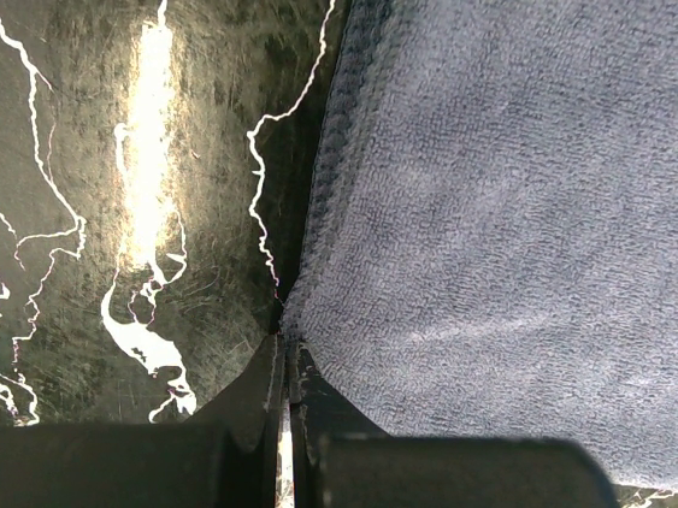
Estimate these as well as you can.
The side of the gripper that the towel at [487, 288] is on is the right.
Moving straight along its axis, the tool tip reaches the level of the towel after eleven millimetres.
